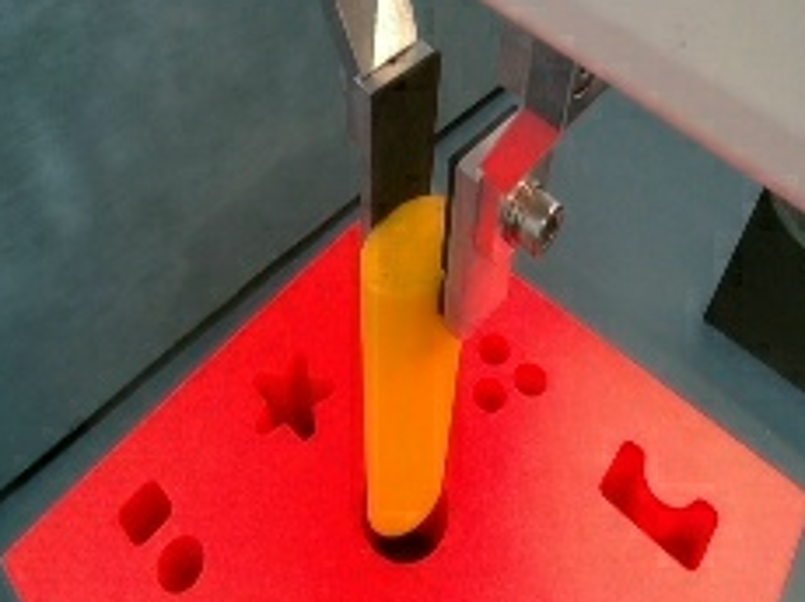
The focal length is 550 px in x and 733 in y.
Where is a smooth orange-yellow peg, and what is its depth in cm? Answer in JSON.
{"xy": [411, 358], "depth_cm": 15.8}
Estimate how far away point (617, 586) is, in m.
0.203
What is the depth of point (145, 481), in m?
0.227
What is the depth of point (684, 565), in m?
0.222
